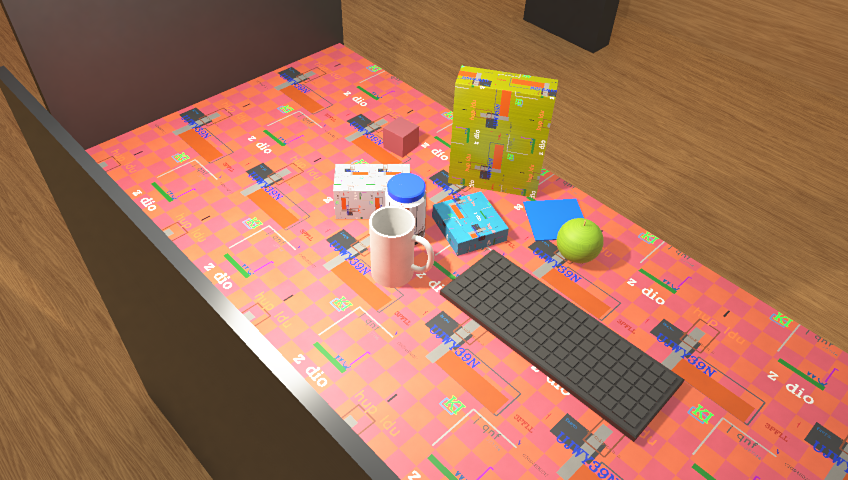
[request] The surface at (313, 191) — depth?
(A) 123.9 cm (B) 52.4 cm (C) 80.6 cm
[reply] (A)
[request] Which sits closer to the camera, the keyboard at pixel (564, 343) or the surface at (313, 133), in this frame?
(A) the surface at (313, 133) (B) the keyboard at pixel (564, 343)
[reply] (B)
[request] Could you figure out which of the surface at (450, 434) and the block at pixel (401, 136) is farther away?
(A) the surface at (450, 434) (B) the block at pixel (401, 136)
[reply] (B)
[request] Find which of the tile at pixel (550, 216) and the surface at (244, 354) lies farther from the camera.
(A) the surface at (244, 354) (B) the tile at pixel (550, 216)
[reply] (B)
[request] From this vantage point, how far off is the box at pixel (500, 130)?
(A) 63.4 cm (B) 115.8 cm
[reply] (B)
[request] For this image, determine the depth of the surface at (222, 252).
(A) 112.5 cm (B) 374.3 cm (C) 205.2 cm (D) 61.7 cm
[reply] (A)
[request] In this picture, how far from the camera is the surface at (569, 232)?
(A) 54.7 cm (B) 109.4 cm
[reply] (B)
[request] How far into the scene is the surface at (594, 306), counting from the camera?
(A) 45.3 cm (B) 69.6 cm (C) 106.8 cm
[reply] (C)
